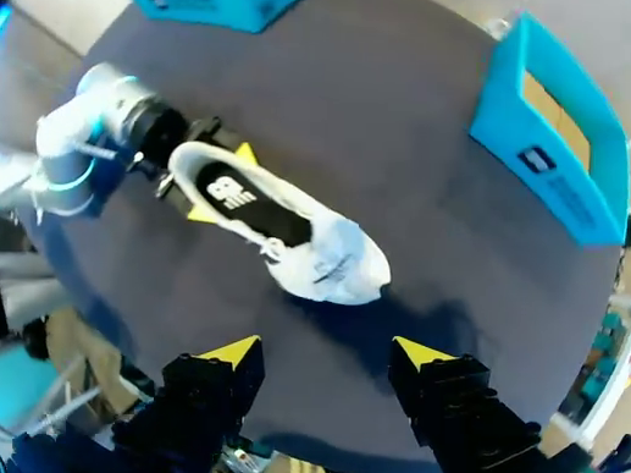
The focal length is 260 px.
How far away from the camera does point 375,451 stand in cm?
34.0

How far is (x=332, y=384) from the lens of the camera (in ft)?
1.128

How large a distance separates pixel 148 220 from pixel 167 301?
0.433ft

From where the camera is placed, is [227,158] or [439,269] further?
[439,269]

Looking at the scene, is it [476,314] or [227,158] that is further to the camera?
[476,314]

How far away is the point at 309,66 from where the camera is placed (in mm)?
352

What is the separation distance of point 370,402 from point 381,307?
6.52 inches

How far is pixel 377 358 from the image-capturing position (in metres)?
0.344

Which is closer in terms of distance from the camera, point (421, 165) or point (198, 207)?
point (198, 207)

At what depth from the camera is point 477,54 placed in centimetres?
34.9

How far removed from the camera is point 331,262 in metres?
0.264

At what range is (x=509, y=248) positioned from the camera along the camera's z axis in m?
0.342

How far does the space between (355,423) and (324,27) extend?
0.693 metres

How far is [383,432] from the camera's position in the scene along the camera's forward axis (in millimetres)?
341

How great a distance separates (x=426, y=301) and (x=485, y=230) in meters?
0.150

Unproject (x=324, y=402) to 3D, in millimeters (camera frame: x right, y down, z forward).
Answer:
(11, 260, 343)

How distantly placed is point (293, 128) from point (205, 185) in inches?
5.82

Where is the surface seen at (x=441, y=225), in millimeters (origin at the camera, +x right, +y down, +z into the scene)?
(184, -17, 345)

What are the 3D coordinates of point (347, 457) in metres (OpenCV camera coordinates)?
(0.053, 0.405, 0.340)

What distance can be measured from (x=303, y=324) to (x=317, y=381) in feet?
0.321

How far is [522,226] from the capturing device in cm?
34.2
